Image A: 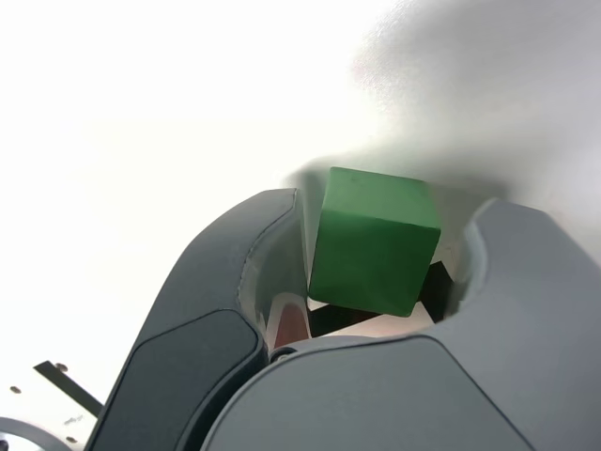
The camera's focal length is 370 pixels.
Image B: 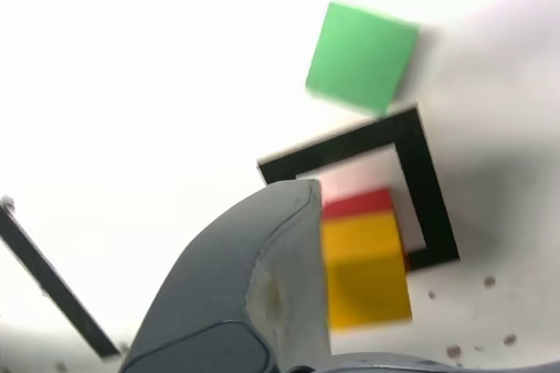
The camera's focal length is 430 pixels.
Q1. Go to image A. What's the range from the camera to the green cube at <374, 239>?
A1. Around 0.117 m.

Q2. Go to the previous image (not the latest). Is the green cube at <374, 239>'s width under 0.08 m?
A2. Yes.

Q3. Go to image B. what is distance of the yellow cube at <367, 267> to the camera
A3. Around 0.199 m.

